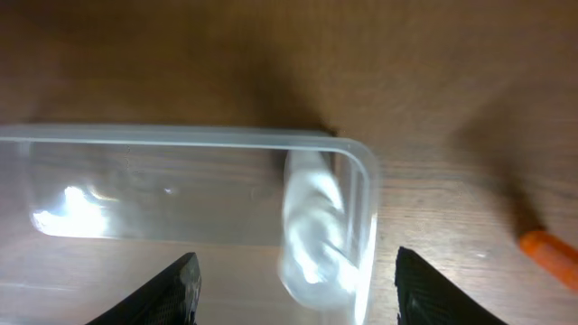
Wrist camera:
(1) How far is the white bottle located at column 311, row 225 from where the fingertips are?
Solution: ~4.8 centimeters
